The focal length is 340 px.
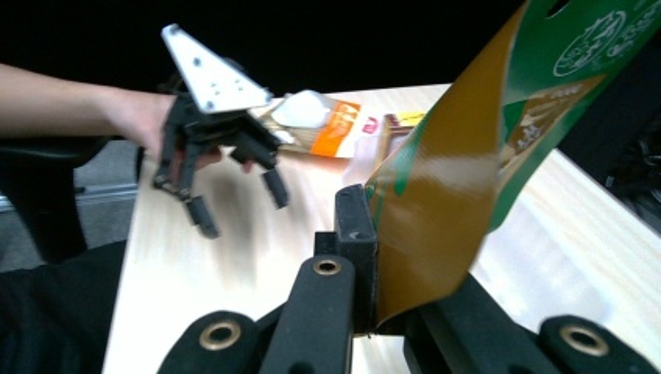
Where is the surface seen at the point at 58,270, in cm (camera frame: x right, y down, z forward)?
(-33.3, 10.1, 41.3)

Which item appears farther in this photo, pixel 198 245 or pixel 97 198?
pixel 97 198

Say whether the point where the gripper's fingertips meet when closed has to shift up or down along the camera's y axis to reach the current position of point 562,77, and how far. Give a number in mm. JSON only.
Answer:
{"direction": "up", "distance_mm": 37}

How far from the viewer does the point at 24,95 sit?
359mm

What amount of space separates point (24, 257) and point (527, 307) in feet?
4.554

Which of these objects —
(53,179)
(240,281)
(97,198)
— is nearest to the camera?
(240,281)

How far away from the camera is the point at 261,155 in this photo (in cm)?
33.7

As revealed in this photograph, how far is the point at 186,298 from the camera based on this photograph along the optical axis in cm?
32.3

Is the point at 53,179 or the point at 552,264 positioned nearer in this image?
the point at 552,264

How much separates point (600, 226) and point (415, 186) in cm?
47.2

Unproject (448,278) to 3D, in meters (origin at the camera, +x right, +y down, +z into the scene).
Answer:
(0.021, 0.016, 0.058)

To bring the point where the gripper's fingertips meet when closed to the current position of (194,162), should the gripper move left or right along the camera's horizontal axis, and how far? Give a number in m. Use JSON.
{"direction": "left", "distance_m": 0.128}

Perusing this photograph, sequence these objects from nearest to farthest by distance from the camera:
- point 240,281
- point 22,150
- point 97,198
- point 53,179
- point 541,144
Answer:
1. point 541,144
2. point 240,281
3. point 22,150
4. point 53,179
5. point 97,198

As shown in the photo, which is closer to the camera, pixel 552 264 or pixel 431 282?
pixel 431 282

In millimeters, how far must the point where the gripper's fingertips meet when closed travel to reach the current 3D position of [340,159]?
370

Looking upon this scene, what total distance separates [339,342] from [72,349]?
0.411m

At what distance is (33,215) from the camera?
48.9 centimetres

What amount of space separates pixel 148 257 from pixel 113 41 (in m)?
0.512

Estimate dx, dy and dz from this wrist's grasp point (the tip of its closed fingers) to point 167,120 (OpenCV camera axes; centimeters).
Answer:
(-15.1, -6.8, 18.4)

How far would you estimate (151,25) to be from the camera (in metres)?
0.665

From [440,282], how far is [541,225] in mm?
420

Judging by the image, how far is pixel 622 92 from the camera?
42.89 inches

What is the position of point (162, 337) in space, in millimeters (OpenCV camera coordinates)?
(-147, 132, 296)

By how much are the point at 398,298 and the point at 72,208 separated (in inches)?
24.10

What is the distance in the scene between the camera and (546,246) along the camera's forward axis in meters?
0.383

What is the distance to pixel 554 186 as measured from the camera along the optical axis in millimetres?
462

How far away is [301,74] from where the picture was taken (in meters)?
0.912
